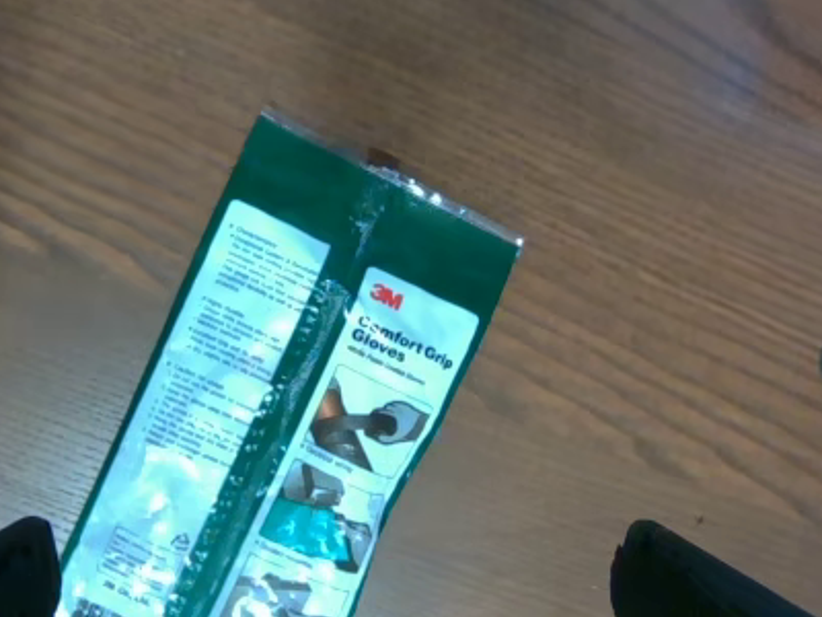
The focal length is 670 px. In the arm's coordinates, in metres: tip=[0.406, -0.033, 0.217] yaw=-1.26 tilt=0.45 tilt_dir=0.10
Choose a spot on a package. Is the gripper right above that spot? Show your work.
Package: pixel (323, 330)
Going straight down, the gripper lands at: (283, 386)
Gap right in the image ≈ 0.019 m
Gap up in the image ≈ 0.026 m
Image right, in the arm's axes = (cos(yaw), sin(yaw)) = (cos(-1.26), sin(-1.26)) = (0.306, -0.952)
Image up, in the arm's axes = (-sin(yaw), cos(yaw)) = (0.952, 0.306)
Move = gap right * image right + gap up * image up = 0.019 * (0.306, -0.952) + 0.026 * (0.952, 0.306) = (0.031, -0.010) m
Goal = tip + move = (0.406, -0.033) + (0.031, -0.010) = (0.437, -0.043) m
Length of the move = sqrt(0.031^2 + (-0.010)^2) = 0.033 m
Lined up (within 0.02 m)? 0.033 >= 0.02, so no
